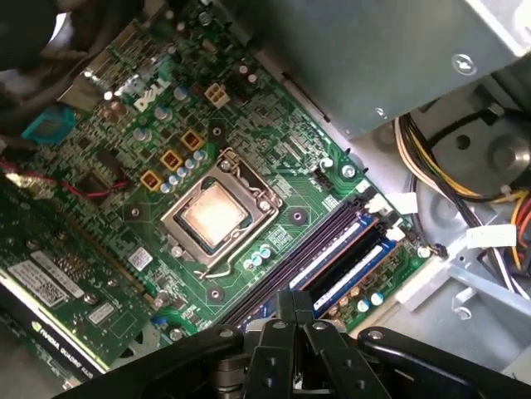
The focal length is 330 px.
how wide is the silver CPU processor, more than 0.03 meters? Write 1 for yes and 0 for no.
1
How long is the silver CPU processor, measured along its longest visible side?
~0.068 meters.
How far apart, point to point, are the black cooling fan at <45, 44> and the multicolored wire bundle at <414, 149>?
~0.198 meters.
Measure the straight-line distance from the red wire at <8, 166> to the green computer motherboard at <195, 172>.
~0.117 meters.
